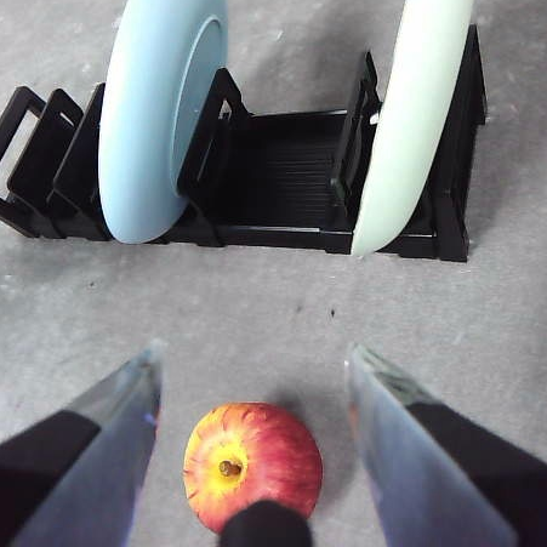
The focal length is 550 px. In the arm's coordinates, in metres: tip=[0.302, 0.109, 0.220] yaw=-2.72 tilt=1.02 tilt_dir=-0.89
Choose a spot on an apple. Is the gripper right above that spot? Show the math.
Apple: pixel (251, 453)
Spot straight below the gripper: (398, 506)
Gap right in the image ≈ -0.059 m
Gap up in the image ≈ 0.017 m
Image right, in the arm's axes = (cos(yaw), sin(yaw)) = (cos(-2.72), sin(-2.72)) = (-0.912, -0.409)
Image up, in the arm's axes = (-sin(yaw), cos(yaw)) = (0.409, -0.912)
Move = gap right × image right + gap up × image up = -0.059 × (-0.912, -0.409) + 0.017 × (0.409, -0.912) = (0.061, 0.009) m
Goal = tip + move = (0.302, 0.109) + (0.061, 0.009) = (0.363, 0.118) m
Length of the move = √(0.061² + 0.009²) = 0.062 m
Lined up (within 0.02 m)? 0.062 ≥ 0.02, so no
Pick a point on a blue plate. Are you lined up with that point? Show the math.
Blue plate: pixel (170, 49)
Spot straight below the gripper: (398, 506)
Gap right in the image ≈ -0.064 m
Gap up in the image ≈ 0.197 m
Image right, in the arm's axes = (cos(yaw), sin(yaw)) = (cos(-2.72), sin(-2.72)) = (-0.912, -0.409)
Image up, in the arm's axes = (-sin(yaw), cos(yaw)) = (0.409, -0.912)
Move = gap right × image right + gap up × image up = -0.064 × (-0.912, -0.409) + 0.197 × (0.409, -0.912) = (0.139, -0.153) m
Goal = tip + move = (0.302, 0.109) + (0.139, -0.153) = (0.441, -0.044) m
Length of the move = √(0.139² + (-0.153)²) = 0.207 m
Lined up (within 0.02 m)? 0.207 ≥ 0.02, so no
